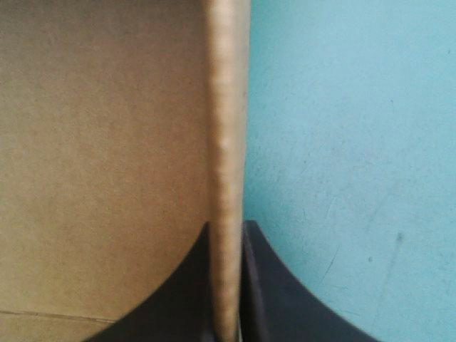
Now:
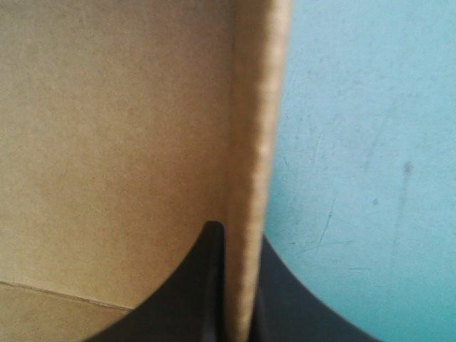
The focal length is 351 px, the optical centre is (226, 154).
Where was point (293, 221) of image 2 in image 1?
[301, 261]
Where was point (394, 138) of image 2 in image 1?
[392, 211]
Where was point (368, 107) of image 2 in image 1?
[375, 183]
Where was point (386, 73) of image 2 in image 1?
[392, 161]
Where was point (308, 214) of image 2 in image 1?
[314, 257]
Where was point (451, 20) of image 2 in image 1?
[450, 130]
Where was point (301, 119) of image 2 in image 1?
[321, 182]
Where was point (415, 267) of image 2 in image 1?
[396, 321]
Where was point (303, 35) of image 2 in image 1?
[332, 122]
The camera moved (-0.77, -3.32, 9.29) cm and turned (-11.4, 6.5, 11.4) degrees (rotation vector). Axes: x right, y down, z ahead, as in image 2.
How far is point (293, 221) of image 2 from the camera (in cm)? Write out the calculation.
In image 1: (301, 261)
Lens distortion: small
With the camera's turn undone = (301, 261) rotated by (11.4, -6.5, -11.4) degrees = (270, 175)
Parallax in y = 175 - 221 = -46 px
Pixels from centre = 175 - 154 = 21 px
Depth = (focal length * move down - pixels from centre * move ahead) / parallax = (351 * (-3.32) - 21 * 9.29) / (-46) = (-1165.32 - 195.09) / (-46) = -1360.41 / (-46) = 29.6 cm
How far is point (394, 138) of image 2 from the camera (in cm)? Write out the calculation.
In image 1: (392, 211)
Lens distortion: small
With the camera's turn undone = (392, 211) rotated by (11.4, -6.5, -11.4) degrees = (346, 112)
Parallax in x = 346 - 394 = -48 px
Pixels from centre = 346 - 226 = 120 px
Depth = (focal length * move right - pixels from centre * move ahead) / parallax = (351 * (-0.77) - 120 * 9.29) / (-48) = (-270.27 - 1114.8) / (-48) = -1385.07 / (-48) = 28.9 cm
